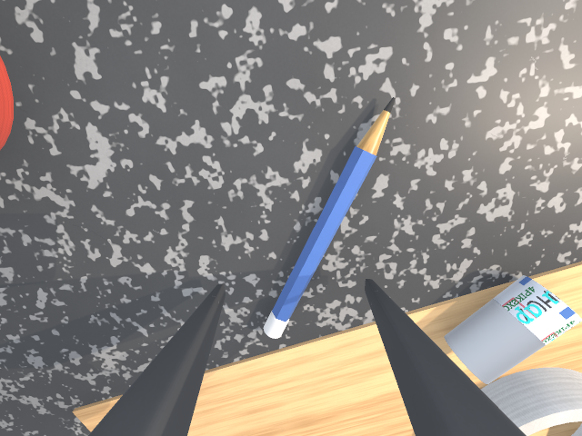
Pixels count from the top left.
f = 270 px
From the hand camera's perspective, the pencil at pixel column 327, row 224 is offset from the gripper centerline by 27 mm up.
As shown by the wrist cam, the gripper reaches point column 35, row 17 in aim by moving up.
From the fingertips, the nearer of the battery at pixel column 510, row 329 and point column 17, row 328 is the battery at pixel column 510, row 329.
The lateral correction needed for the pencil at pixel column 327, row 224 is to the right.
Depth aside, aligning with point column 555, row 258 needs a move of 132 mm to the right and 3 mm up.
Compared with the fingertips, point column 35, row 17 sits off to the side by 95 mm to the left.
